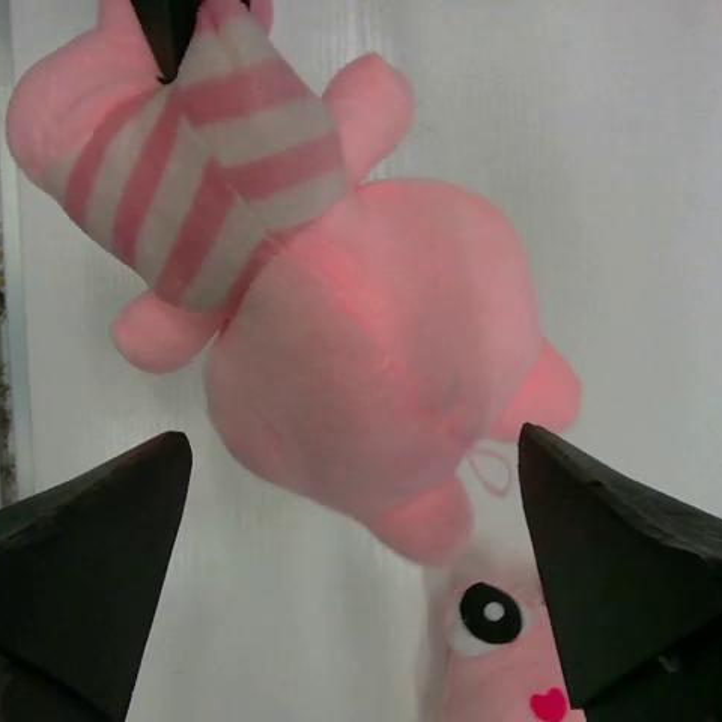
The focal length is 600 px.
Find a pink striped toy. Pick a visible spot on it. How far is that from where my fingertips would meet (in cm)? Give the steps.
Where the fingertips would meet: at (352, 442), depth ≈ 14.9 cm
Pink striped toy: at (367, 309), depth ≈ 15.5 cm
Forward = object depth − fingertip depth = 15.5 − 14.9 = 0.6 cm
Right of the fingertips ≈ 0.4 cm
Down from the fingertips ≈ -3.4 cm
Straight-line distance = √(forward² + right² + down²) = √(0.6² + 0.4² + (-3.4)²) = 3.5 cm
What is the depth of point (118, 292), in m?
0.303
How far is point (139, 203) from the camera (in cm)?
15.3
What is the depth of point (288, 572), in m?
0.319
